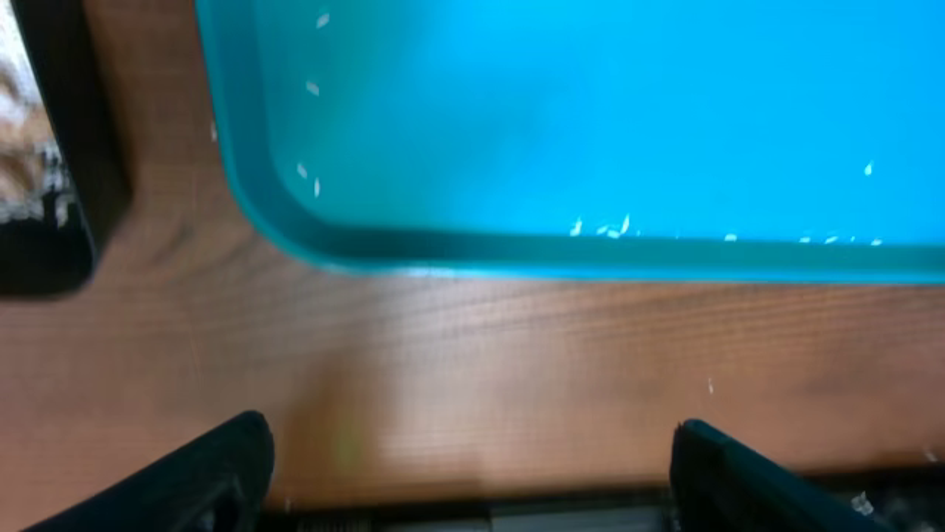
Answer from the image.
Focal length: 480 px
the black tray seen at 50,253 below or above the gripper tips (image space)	above
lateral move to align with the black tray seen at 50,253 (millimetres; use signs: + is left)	172
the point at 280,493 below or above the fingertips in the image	below
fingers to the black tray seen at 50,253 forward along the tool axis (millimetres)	106
